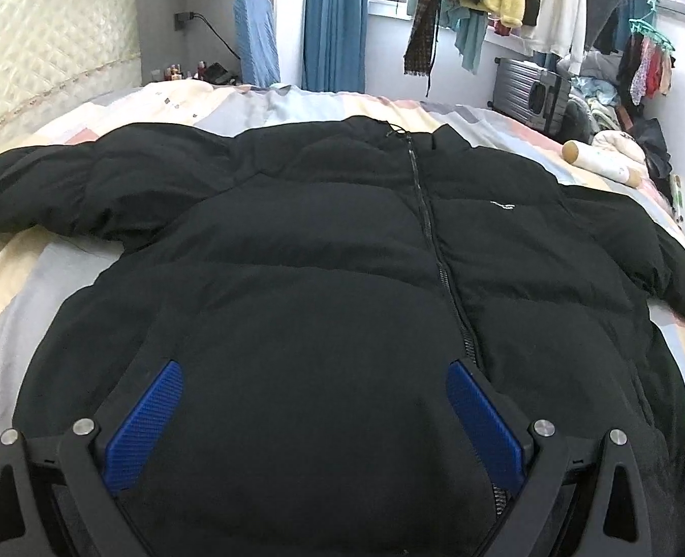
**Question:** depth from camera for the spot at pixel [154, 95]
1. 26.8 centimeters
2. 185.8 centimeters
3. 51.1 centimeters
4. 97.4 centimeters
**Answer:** 3

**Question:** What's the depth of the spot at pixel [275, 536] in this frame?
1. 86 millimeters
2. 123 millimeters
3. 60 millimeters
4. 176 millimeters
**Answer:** 1

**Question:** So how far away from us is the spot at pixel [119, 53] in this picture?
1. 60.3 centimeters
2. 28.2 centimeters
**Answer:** 1

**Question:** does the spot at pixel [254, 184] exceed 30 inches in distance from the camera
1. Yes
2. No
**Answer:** 2

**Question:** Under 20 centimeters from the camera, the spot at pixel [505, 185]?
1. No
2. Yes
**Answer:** 1

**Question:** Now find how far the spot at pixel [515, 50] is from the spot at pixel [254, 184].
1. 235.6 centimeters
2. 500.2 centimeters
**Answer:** 1

